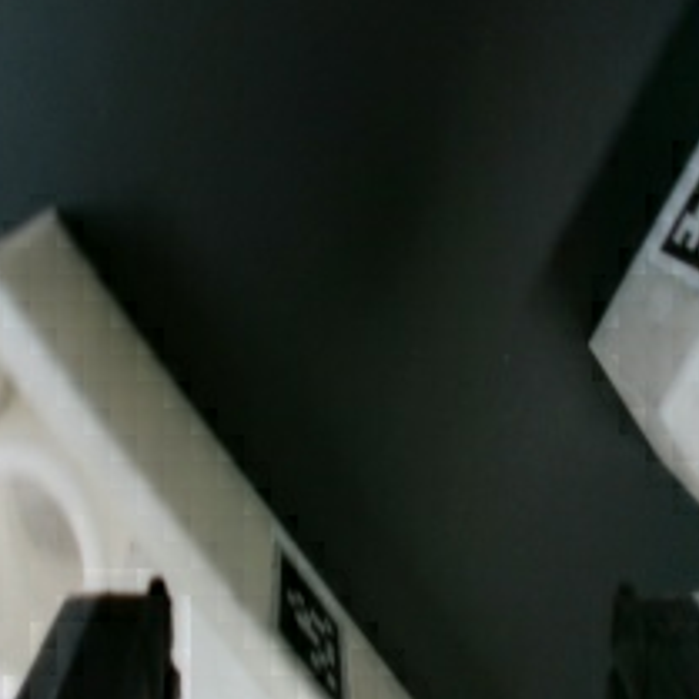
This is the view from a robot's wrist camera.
Operator: The surface at column 349, row 262 is how far from the camera (m)?
Robot: 0.133 m
Operator: How far do you reckon the surface at column 657, row 269 is from the tag located at column 312, row 617 (m)? If it isn't there, say "skip".
Robot: 0.099 m
